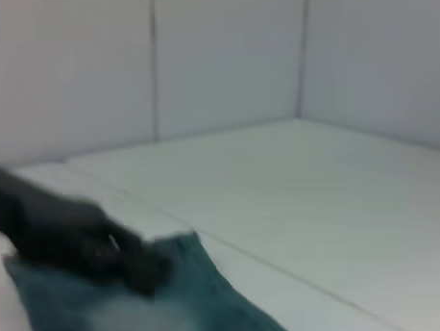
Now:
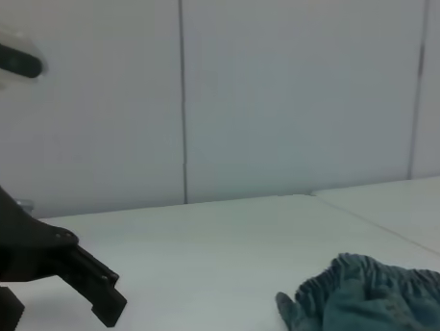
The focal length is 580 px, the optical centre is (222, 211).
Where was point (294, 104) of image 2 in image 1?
[38, 82]
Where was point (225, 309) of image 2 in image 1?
out of view
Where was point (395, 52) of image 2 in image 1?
[132, 32]
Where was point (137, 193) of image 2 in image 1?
out of view
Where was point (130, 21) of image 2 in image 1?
out of view
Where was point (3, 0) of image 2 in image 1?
out of view
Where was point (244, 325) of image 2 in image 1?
out of view
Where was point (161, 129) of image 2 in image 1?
out of view
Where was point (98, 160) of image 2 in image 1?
out of view
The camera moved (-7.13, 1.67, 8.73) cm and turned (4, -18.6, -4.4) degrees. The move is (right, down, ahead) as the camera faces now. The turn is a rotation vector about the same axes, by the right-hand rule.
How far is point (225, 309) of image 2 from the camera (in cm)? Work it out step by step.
In image 1: out of view, so can't triangulate
Depth ≈ 51.8 cm
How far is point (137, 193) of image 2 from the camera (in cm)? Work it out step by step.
In image 1: out of view, so can't triangulate
Depth ≈ 82.8 cm
